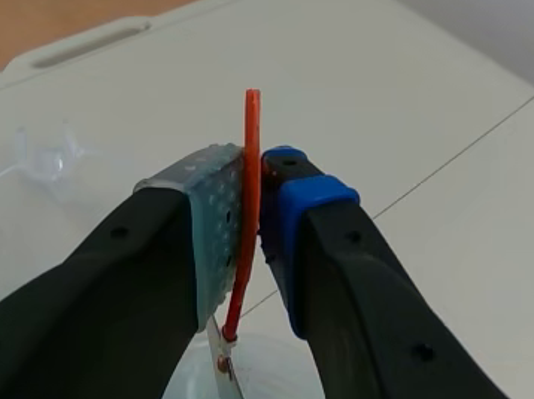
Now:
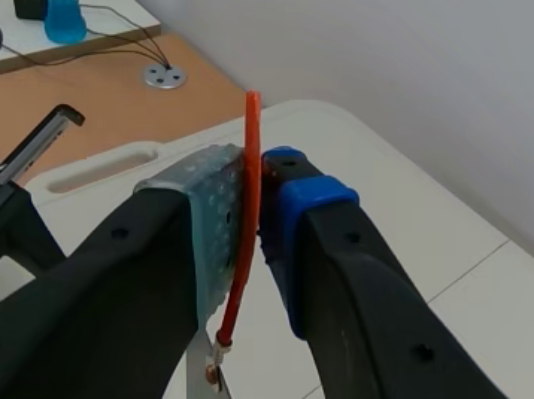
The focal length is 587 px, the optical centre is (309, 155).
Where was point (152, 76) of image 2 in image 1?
out of view
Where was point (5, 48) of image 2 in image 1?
out of view
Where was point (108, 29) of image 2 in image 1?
out of view
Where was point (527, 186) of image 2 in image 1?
out of view
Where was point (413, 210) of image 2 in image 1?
[432, 69]
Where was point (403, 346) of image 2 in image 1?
on the gripper
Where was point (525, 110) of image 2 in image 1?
out of view
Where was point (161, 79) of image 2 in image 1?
out of view
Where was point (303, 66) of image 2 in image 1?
out of view
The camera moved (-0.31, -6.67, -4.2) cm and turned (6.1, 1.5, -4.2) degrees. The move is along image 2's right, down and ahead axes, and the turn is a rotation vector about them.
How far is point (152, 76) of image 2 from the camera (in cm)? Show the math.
Same point in image 1: out of view, so can't triangulate
Depth by eye ≈ 99.9 cm
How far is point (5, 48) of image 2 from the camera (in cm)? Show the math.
Same point in image 1: out of view, so can't triangulate
Depth by eye ≈ 96.5 cm
